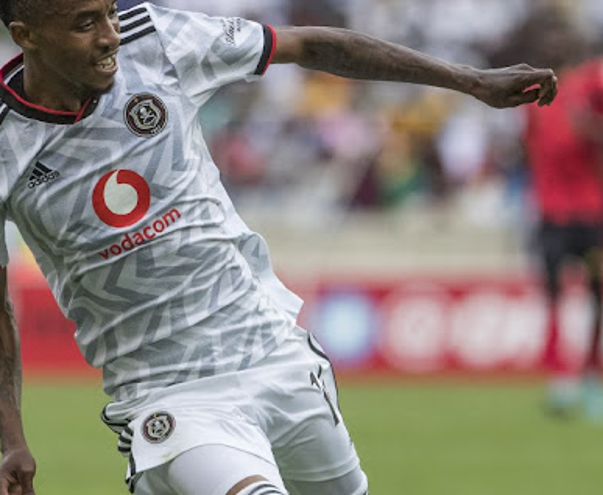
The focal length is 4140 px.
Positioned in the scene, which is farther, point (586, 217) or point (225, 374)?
point (586, 217)

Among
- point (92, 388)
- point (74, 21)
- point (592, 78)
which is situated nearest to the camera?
point (74, 21)

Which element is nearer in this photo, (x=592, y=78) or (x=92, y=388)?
(x=592, y=78)

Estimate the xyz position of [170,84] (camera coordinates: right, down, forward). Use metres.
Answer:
(-0.37, -0.45, 11.59)

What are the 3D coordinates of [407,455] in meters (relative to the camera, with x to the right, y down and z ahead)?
(0.73, 1.43, 28.52)

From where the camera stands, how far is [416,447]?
29.6m

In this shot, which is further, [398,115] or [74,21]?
[398,115]

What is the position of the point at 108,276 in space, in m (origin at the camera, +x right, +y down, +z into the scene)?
(-0.53, 0.08, 11.44)

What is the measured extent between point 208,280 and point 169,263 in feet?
0.45

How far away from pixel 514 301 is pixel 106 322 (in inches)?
1203

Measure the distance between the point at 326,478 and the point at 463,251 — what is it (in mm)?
30686

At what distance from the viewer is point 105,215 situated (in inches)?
447

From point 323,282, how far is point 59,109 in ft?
100

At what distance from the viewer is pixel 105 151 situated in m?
11.3

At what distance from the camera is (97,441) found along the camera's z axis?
30613 mm

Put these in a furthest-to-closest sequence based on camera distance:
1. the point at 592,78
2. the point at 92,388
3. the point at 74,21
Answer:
1. the point at 92,388
2. the point at 592,78
3. the point at 74,21

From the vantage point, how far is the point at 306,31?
39.6 ft

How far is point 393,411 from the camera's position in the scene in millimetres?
35252

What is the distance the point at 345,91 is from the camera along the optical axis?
1739 inches

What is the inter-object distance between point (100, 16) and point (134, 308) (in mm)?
927

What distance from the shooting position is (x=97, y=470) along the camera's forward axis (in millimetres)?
27044

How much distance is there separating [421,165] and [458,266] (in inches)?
59.9

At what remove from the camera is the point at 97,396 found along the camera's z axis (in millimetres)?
38563
